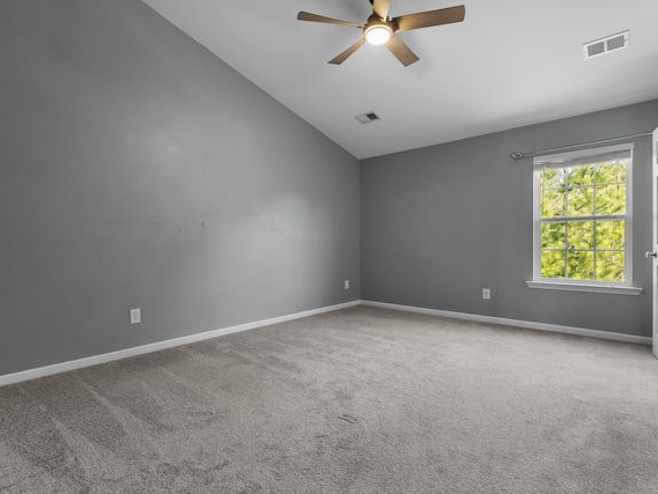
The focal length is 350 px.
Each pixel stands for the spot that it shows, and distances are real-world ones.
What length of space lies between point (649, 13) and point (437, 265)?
317 cm

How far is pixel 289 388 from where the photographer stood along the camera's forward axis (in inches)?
96.6

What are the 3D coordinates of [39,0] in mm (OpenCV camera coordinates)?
(-2240, -1910, 2726)

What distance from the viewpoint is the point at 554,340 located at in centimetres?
359

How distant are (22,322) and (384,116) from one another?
4.17 m

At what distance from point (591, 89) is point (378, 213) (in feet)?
9.74

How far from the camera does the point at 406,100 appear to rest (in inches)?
161

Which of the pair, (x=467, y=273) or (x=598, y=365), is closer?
(x=598, y=365)

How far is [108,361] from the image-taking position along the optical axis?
120 inches

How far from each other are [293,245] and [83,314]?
244 cm

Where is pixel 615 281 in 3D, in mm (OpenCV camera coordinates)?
(3029, 366, 3684)

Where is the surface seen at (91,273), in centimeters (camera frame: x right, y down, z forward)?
(-202, 23, 300)

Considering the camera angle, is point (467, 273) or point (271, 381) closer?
point (271, 381)

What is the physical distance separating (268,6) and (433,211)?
10.4 ft

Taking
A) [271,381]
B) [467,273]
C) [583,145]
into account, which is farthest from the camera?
[467,273]

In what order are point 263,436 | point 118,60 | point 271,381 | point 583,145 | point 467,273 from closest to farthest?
point 263,436 < point 271,381 < point 118,60 < point 583,145 < point 467,273

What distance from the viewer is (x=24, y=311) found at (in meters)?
2.66

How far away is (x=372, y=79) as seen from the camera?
382 cm

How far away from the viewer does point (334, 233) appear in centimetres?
535

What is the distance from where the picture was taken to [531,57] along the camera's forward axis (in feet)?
10.3

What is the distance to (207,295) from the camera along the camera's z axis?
3.78 meters

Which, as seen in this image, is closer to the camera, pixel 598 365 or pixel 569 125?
pixel 598 365

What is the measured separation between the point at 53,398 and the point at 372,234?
4.34 metres
